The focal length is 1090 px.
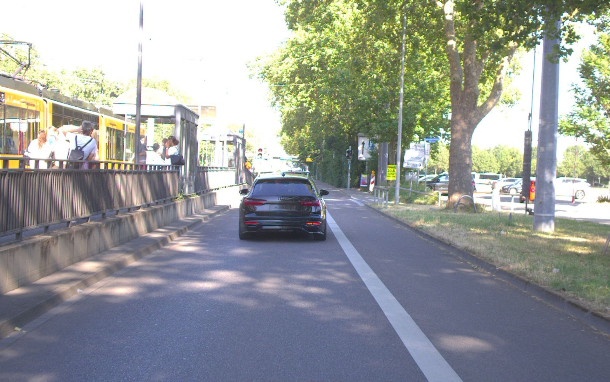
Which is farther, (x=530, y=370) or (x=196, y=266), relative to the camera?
(x=196, y=266)

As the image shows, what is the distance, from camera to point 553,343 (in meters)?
9.71

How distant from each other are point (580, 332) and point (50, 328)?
198 inches

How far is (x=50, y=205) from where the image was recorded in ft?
45.2

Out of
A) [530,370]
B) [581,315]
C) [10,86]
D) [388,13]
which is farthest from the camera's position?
[388,13]

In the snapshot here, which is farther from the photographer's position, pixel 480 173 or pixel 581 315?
pixel 480 173

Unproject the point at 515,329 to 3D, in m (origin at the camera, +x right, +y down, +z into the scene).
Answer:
(2.07, 1.38, 10.59)

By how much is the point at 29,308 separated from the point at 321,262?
7.63m

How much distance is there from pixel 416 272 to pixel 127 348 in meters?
7.75

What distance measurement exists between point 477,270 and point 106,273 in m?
5.72

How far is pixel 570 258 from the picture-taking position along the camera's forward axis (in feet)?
58.4

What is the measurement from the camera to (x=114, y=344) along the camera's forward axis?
9.30 metres

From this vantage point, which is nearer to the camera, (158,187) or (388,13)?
(158,187)

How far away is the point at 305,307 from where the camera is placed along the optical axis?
11.9 meters

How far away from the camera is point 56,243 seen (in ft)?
44.4

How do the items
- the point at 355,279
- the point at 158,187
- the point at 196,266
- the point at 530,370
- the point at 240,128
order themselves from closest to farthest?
the point at 530,370 < the point at 355,279 < the point at 196,266 < the point at 158,187 < the point at 240,128

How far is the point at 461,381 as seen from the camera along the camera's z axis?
26.1ft

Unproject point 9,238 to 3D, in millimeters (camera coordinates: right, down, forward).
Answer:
(-3287, 574, 12169)

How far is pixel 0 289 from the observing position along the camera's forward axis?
11066 millimetres

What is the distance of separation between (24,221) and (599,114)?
5137 centimetres

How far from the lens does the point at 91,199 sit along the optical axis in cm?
1637

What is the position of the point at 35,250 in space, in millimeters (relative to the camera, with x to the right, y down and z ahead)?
(-3057, 720, 12452)

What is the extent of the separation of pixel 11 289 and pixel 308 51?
218ft
